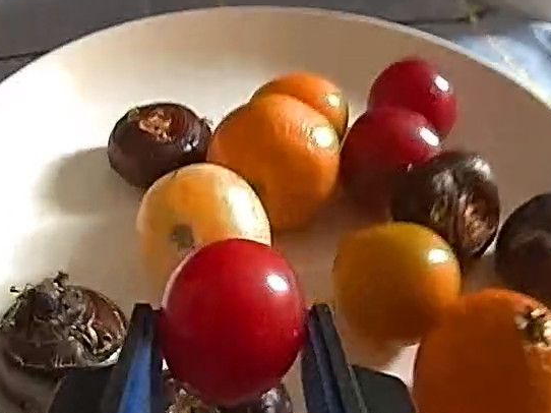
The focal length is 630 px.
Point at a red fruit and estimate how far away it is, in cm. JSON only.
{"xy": [235, 310], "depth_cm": 10.8}
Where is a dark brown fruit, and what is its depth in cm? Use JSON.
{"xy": [449, 195], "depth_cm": 19.3}
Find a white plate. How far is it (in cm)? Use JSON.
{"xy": [20, 195], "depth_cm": 23.2}
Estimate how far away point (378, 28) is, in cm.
29.4
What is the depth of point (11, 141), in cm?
24.1
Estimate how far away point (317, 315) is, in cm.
11.6
